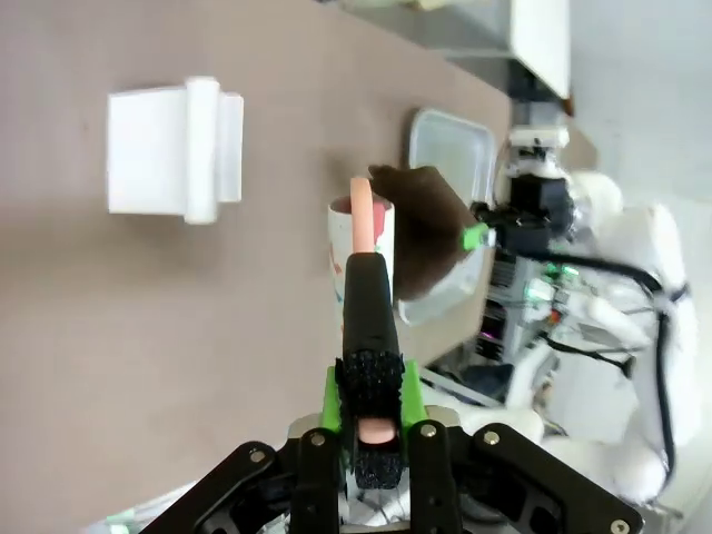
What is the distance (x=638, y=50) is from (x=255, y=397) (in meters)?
3.641

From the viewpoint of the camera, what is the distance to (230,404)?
18.56 inches

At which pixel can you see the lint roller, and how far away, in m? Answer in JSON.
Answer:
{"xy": [361, 250], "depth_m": 0.203}

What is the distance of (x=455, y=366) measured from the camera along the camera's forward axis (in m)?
2.523

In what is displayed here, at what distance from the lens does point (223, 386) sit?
454 millimetres

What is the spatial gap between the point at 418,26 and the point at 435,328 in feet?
5.441

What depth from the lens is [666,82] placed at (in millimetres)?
2343

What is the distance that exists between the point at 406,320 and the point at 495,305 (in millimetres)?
1479

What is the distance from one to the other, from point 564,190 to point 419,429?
454 mm

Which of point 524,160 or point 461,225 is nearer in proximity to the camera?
point 461,225

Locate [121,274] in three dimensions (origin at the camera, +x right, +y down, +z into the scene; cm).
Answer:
(-22.7, -1.2, 32.9)

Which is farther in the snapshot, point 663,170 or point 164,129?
point 663,170

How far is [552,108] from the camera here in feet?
10.486

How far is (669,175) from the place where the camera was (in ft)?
8.474

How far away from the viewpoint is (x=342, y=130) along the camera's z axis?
492 millimetres

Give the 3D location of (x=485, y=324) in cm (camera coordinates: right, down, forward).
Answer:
(67.8, 20.6, 217.0)

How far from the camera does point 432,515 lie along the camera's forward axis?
3.08 inches
